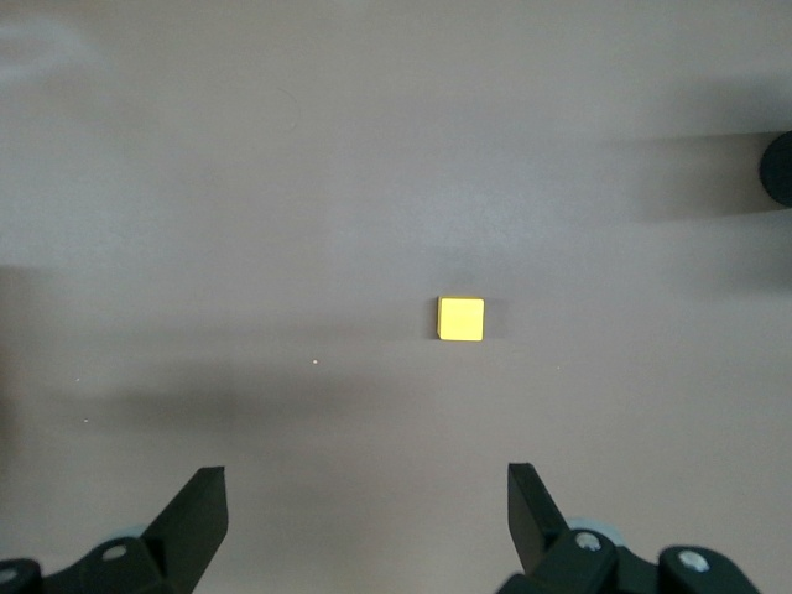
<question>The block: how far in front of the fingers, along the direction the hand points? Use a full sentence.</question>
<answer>In the gripper's forward direction, the gap from the tips to the block measures 397 millimetres.</answer>
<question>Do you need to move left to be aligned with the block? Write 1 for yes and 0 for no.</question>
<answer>0</answer>
